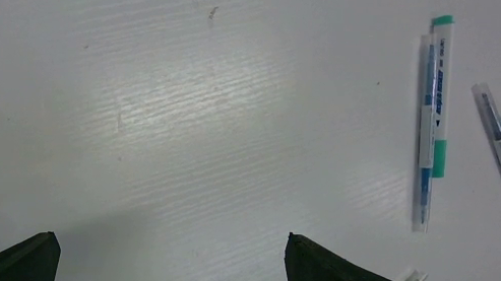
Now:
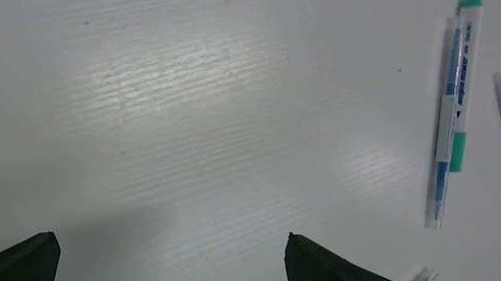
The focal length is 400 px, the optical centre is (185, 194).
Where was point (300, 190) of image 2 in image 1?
[285, 194]
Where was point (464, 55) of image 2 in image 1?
[440, 68]
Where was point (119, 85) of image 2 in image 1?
[115, 99]
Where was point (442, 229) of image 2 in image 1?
[430, 233]
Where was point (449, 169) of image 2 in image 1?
[432, 175]
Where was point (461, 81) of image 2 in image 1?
[438, 92]
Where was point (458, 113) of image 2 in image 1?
[438, 122]
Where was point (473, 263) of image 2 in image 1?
[464, 267]
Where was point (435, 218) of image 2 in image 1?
[422, 222]
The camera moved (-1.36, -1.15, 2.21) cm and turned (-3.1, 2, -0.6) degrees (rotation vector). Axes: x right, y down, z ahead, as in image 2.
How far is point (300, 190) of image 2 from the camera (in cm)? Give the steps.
Same point in image 1: (285, 194)
Lens distortion: small
Without the rotation = (285, 194) rotated by (3.1, -2, 0.6) degrees = (271, 173)
Disparity in x = 271 − 300 = -29 px
Pixels from centre = 271 − 185 = 86 px
Depth = (focal length × move right − pixels from centre × move ahead) / disparity = (400 × (-1.36) − 86 × 2.21) / (-29) = (-544 − 190.06) / (-29) = -734.06 / (-29) = 25.3 cm
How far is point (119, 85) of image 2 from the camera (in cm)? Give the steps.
Same point in image 1: (115, 99)
Lens distortion: small
Without the rotation = (115, 99) rotated by (3.1, -2, 0.6) degrees = (101, 74)
Disparity in x = 101 − 119 = -18 px
Pixels from centre = 101 − 185 = -84 px
Depth = (focal length × move right − pixels from centre × move ahead) / disparity = (400 × (-1.36) − (-84) × 2.21) / (-18) = (-544 − (-185.64)) / (-18) = -358.36 / (-18) = 19.9 cm
